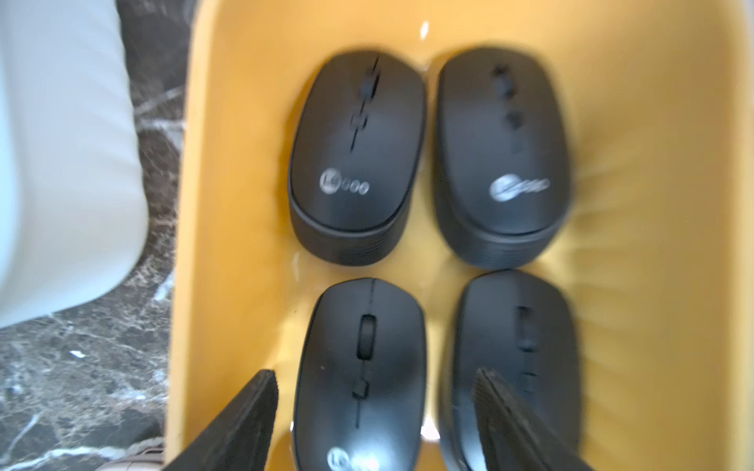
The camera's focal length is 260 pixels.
How much does the wrist need to advance for the fingertips to be even with the matte black oval wireless mouse at (501, 165)?
48 mm
How much does the wrist need to advance for the fingertips to be even with the yellow plastic storage bin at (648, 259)?
17 mm
Give the horizontal offset in the image from the fingertips to the matte black oval wireless mouse at (501, 165).
Right: 53 mm
How far sideways must you move the gripper to be aligned with the yellow plastic storage bin?
Right: 97 mm
